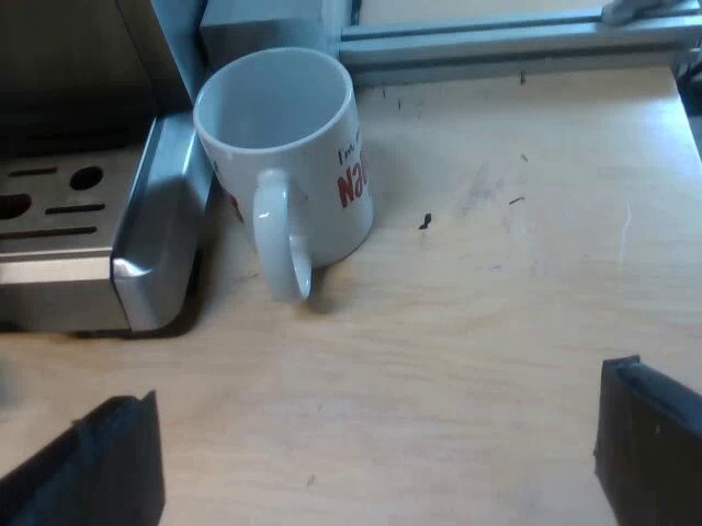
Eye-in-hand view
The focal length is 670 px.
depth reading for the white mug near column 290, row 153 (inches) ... 12.4
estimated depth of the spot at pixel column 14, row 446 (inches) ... 13.6
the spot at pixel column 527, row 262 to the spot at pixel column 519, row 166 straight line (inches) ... 3.0
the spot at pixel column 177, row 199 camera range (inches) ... 14.4
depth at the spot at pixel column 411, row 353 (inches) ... 13.7
